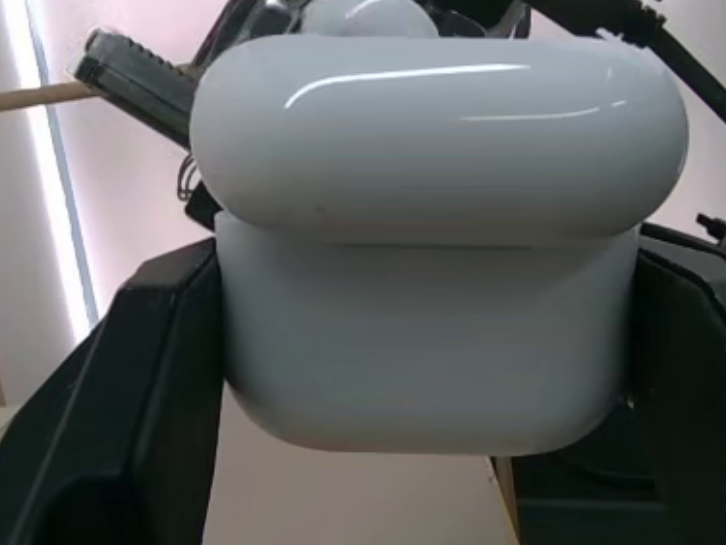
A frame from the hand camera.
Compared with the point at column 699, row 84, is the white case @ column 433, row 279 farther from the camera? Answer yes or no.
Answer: no
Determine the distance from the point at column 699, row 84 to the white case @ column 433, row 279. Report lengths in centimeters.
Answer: 15.2
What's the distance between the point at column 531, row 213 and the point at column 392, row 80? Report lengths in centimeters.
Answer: 1.9
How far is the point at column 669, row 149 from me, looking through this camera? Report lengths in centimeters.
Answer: 7.6
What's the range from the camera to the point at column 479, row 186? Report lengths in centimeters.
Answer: 7.6
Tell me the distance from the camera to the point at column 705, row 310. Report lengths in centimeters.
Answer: 7.6
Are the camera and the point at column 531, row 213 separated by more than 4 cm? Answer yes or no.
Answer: yes
